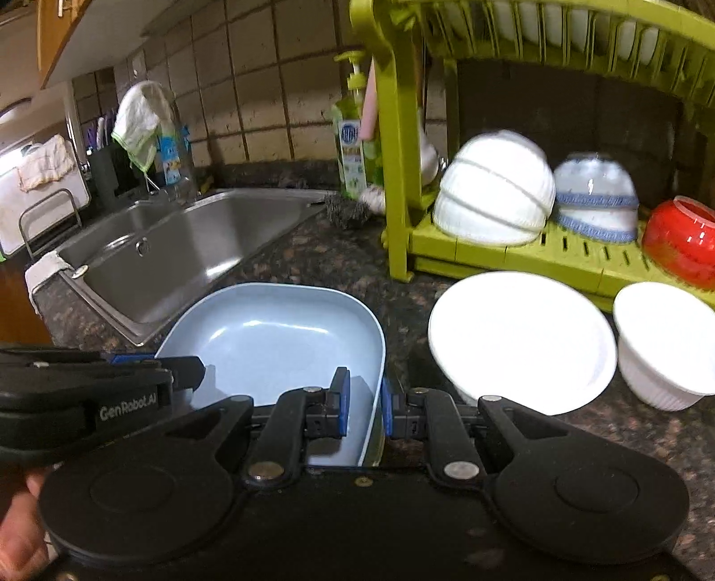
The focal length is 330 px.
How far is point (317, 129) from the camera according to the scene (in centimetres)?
61.3

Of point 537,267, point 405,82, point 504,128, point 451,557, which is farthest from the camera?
point 504,128

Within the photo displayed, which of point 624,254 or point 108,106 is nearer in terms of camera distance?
point 624,254

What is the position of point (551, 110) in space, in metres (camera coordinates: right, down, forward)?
(0.283, -0.281, 0.398)

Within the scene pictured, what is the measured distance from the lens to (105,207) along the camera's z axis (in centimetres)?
83.5

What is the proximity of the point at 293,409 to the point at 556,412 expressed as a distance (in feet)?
0.44

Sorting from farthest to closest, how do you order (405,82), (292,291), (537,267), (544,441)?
(537,267), (405,82), (292,291), (544,441)

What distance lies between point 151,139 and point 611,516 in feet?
2.57

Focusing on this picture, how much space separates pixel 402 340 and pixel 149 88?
27.57 inches

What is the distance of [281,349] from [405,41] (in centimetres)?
27.6

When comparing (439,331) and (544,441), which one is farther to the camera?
(439,331)

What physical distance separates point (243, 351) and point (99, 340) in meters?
0.29

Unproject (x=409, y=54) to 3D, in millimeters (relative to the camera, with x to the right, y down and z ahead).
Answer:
(38, -215, 242)

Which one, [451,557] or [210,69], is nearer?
[451,557]

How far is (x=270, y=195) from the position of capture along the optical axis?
0.67 m

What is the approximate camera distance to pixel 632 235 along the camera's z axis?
279mm

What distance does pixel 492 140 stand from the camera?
28.1 cm

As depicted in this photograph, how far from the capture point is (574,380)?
0.568 feet

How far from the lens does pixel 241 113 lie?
670mm

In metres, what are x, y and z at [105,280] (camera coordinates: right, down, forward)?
(-0.542, -0.028, 0.533)

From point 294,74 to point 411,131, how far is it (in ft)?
1.47

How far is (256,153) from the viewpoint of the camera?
716mm

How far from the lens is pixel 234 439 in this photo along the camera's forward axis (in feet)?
0.23
